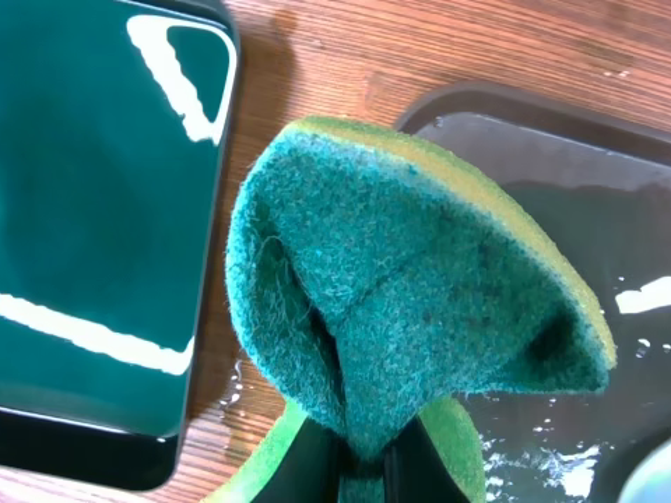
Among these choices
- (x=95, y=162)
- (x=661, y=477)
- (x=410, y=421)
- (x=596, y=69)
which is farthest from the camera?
(x=661, y=477)

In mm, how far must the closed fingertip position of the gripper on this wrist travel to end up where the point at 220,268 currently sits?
191

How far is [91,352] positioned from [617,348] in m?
0.324

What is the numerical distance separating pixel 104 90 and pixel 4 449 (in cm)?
21.7

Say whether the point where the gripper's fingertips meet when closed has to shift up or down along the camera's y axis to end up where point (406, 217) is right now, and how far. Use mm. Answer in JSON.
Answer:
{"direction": "up", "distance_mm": 39}

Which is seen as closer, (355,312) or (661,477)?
(355,312)

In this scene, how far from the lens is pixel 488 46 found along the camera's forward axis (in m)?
0.231

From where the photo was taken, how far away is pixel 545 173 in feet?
0.795

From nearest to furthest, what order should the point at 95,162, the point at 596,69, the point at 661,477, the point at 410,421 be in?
1. the point at 410,421
2. the point at 596,69
3. the point at 95,162
4. the point at 661,477

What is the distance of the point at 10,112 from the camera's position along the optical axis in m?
0.254

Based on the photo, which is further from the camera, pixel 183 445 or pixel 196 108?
pixel 183 445

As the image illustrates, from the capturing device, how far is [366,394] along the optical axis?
2.94 inches

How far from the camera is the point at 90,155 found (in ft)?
0.845

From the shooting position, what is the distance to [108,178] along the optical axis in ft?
0.854

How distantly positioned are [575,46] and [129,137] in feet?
0.795

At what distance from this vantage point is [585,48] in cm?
22.7

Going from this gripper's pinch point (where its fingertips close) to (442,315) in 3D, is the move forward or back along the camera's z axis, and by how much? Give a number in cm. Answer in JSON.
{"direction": "back", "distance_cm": 2.3}

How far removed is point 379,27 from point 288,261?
0.649ft

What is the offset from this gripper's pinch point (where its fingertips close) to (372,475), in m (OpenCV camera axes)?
(0.001, 0.005, -0.018)

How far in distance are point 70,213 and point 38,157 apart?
34mm

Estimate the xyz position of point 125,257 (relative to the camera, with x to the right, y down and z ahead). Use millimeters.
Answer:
(-122, 4, 272)

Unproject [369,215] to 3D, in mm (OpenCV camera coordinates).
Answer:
(5, -5, 69)

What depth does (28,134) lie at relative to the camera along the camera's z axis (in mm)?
257

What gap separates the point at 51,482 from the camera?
1.043ft

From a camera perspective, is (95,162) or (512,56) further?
(95,162)

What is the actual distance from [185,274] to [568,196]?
0.733 ft

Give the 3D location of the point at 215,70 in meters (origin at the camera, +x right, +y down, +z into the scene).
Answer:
(-0.062, -0.095, 0.241)
